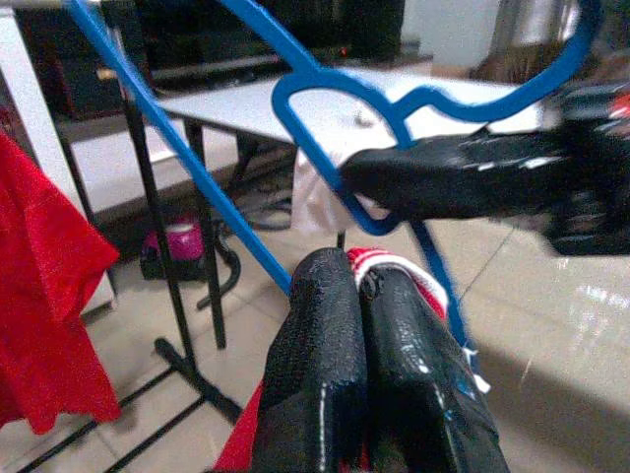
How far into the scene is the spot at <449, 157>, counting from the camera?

14.1cm

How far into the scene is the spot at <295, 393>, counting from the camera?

5.7cm

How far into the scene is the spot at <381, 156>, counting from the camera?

15.0cm

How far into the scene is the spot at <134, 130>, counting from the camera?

66.3cm

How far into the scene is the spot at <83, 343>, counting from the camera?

59.7cm

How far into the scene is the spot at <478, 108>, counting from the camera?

13.0cm

